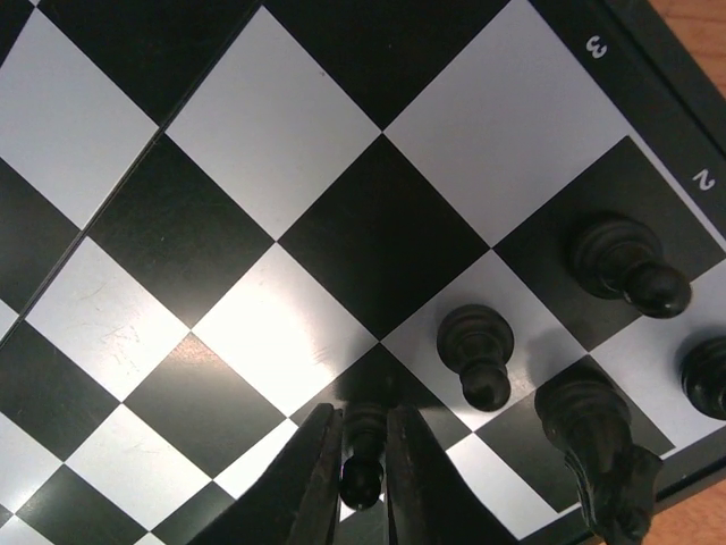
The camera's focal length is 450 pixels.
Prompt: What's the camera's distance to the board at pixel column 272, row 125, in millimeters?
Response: approximately 87mm

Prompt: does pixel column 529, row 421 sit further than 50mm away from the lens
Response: yes

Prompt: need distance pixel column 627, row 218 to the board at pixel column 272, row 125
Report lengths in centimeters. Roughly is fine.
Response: approximately 7cm

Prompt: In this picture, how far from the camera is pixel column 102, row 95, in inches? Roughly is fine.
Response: approximately 4in

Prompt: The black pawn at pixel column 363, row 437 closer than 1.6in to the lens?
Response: no

